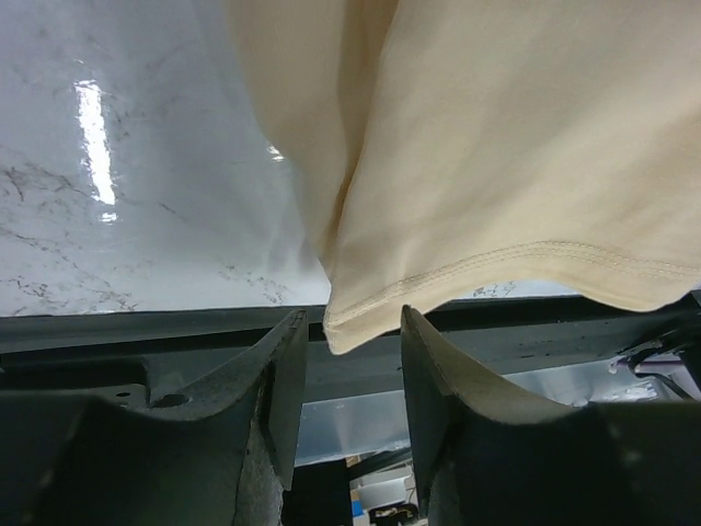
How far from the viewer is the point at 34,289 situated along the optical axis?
135 millimetres

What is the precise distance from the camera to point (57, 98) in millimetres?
82

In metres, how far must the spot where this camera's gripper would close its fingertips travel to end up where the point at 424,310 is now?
0.037

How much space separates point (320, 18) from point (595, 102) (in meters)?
0.072

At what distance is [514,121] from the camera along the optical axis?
104mm

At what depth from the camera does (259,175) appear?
11.3cm

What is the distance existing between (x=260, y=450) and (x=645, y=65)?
0.376 feet

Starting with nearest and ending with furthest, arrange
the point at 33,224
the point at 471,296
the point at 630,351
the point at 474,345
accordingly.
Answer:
the point at 33,224, the point at 471,296, the point at 474,345, the point at 630,351

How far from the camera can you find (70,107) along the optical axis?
0.277ft

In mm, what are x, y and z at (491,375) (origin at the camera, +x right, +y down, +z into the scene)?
(28, 23, 90)

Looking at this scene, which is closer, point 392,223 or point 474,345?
point 392,223

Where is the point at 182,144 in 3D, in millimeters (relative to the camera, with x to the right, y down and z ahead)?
(-40, -28, 98)

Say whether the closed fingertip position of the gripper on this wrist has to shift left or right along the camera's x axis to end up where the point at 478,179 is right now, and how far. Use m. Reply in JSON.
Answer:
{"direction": "right", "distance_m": 0.036}

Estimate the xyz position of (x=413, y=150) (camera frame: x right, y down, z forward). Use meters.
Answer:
(0.013, -0.027, 0.101)

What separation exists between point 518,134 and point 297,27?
0.207 feet

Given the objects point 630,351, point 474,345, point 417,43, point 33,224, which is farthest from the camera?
point 630,351

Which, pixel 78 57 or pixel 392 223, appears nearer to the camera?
pixel 78 57

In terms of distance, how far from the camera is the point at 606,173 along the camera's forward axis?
0.441 ft

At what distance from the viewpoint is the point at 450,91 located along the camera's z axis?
0.088 m

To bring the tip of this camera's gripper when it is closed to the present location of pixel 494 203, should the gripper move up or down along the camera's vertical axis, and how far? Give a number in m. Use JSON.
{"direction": "up", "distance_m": 0.038}

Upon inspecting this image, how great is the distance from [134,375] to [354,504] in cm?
86.1

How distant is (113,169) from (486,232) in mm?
113

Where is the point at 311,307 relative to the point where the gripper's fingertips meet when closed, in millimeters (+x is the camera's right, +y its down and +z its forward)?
(-18, 0, 44)

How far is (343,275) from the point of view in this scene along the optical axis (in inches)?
5.20

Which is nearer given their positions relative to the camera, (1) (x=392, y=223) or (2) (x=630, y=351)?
(1) (x=392, y=223)

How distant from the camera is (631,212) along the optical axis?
0.480ft

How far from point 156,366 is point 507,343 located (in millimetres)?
231
